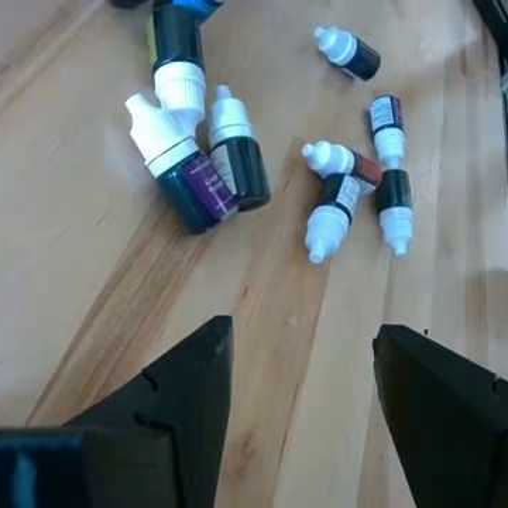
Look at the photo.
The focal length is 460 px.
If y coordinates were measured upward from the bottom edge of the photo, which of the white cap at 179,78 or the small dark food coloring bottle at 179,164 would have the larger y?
the white cap
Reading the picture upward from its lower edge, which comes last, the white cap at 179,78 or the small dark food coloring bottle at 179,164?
the white cap
